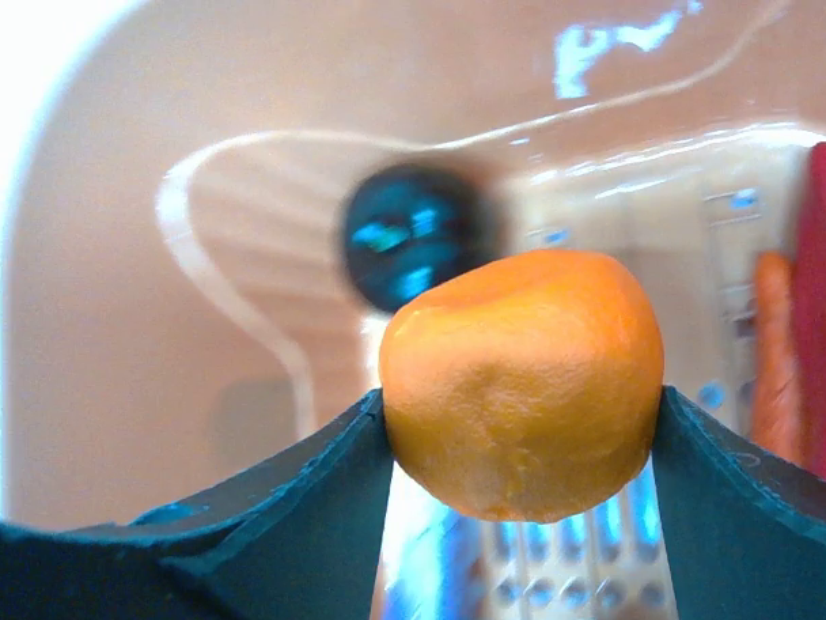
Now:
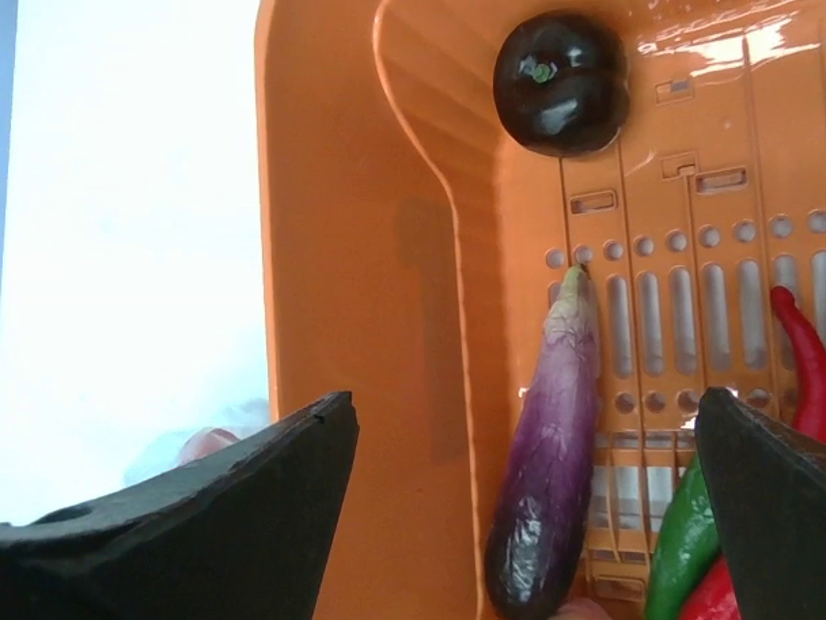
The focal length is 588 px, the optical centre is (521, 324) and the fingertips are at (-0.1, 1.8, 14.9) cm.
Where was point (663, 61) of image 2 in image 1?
[538, 206]
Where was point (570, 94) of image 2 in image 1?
[421, 263]
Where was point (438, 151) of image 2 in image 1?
[283, 316]
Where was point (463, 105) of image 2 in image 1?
[312, 261]
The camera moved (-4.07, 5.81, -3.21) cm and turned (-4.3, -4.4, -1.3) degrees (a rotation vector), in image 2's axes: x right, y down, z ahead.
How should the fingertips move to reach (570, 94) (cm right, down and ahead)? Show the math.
Same point in image 1: (421, 263)
Lens distortion: small
With the camera's turn undone = (421, 263) rotated by (4.3, 4.4, 1.3) degrees = (468, 217)
Shift in y = 217 - 94 = 123 px
Pixels from centre = 217 - 324 = -107 px
Depth = (focal length * move down - pixels from centre * move ahead) / shift = (588 * 5.81 - (-107) * (-3.21)) / 123 = (3416.28 - 343.47) / 123 = 3072.81 / 123 = 25.0 cm
Right of the camera = (x - centre x) * depth / focal length = (570 - 521) * 25.0 / 588 = 2.1 cm
Down from the camera = (y - centre y) * depth / focal length = (94 - 324) * 25.0 / 588 = -9.8 cm
Offset = (right, down, depth) - fingertips = (2.1, -9.8, 25.0) - (-0.1, 1.8, 14.9) = (2.2, -11.6, 10.1) cm
Would the fingertips close on that exact spot? no
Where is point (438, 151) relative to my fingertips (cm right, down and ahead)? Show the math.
Same point in image 1: (283, 316)
Lens distortion: small
With the camera's turn undone = (283, 316) rotated by (4.3, 4.4, 1.3) degrees = (334, 268)
Shift in y = 268 - 151 = 117 px
Pixels from centre = 268 - 324 = -56 px
Depth = (focal length * move down - pixels from centre * move ahead) / shift = (588 * 5.81 - (-56) * (-3.21)) / 117 = (3416.28 - 179.76) / 117 = 3236.52 / 117 = 27.7 cm
Right of the camera = (x - centre x) * depth / focal length = (438 - 521) * 27.7 / 588 = -3.9 cm
Down from the camera = (y - centre y) * depth / focal length = (151 - 324) * 27.7 / 588 = -8.1 cm
Offset = (right, down, depth) - fingertips = (-3.9, -8.1, 27.7) - (-0.1, 1.8, 14.9) = (-3.8, -9.9, 12.8) cm
Would the fingertips close on that exact spot? no
